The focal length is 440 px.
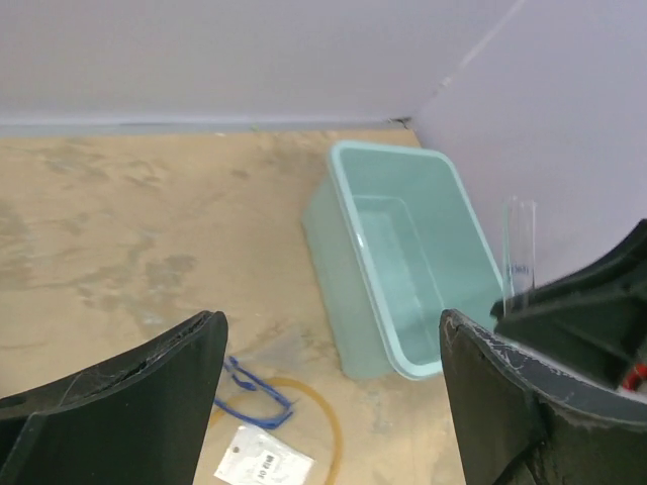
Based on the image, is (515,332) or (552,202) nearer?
(515,332)

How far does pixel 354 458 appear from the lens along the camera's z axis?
1.674 ft

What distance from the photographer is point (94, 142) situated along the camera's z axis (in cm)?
54.0

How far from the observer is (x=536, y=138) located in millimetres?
688

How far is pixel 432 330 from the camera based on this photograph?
2.097 ft

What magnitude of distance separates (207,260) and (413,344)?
0.311 meters

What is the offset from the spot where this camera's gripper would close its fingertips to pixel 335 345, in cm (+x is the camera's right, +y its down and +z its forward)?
(1.3, 10.8, 41.9)

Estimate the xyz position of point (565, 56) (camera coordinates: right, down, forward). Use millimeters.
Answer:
(367, -283, 630)

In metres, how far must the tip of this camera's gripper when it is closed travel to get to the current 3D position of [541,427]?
0.087

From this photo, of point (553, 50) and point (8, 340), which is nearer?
point (8, 340)

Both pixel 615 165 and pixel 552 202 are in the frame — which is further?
pixel 552 202

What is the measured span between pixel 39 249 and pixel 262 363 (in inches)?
10.29

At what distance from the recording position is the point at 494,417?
0.089 m

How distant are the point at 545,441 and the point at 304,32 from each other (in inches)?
22.92

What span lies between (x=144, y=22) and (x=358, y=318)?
0.385 m

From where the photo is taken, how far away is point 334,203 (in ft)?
1.677

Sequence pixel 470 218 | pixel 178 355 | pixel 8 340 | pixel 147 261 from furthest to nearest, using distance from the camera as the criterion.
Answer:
pixel 470 218 > pixel 147 261 > pixel 8 340 > pixel 178 355

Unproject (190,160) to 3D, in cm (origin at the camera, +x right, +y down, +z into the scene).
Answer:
(-17.6, -11.0, 59.3)

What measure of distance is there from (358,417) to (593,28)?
631 millimetres

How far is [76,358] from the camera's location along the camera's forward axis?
17.01 inches

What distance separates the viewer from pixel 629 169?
1.912 feet

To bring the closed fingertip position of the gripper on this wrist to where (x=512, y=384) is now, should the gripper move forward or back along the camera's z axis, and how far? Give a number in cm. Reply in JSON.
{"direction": "back", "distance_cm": 6.7}

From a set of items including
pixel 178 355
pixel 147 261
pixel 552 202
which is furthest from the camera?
pixel 552 202

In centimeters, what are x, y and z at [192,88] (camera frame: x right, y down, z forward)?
(-16.8, -19.9, 57.5)

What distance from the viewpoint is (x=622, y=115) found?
1.905 feet

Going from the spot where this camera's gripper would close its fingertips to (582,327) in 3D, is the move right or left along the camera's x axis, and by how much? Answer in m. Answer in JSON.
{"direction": "right", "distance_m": 0.160}

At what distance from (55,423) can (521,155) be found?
770mm
